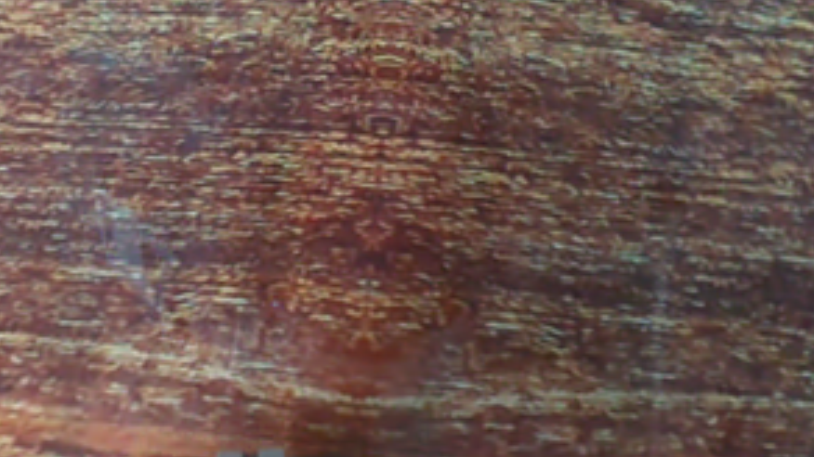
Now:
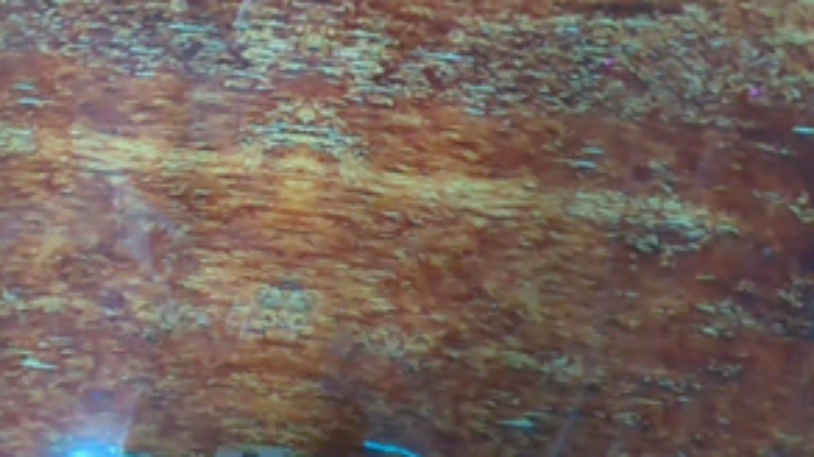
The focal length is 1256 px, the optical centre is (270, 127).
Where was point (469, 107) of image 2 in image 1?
out of view
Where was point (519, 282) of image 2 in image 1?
out of view
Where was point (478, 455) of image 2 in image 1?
out of view
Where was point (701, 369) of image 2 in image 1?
out of view
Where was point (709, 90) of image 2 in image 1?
out of view
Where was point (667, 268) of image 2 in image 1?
out of view
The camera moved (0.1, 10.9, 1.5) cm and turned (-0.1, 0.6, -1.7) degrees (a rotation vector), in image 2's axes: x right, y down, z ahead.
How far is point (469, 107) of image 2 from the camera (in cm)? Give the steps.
In image 1: out of view, so can't triangulate
Estimated depth ≈ 27.0 cm
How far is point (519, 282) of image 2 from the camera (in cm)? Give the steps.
In image 1: out of view, so can't triangulate
Estimated depth ≈ 27.8 cm
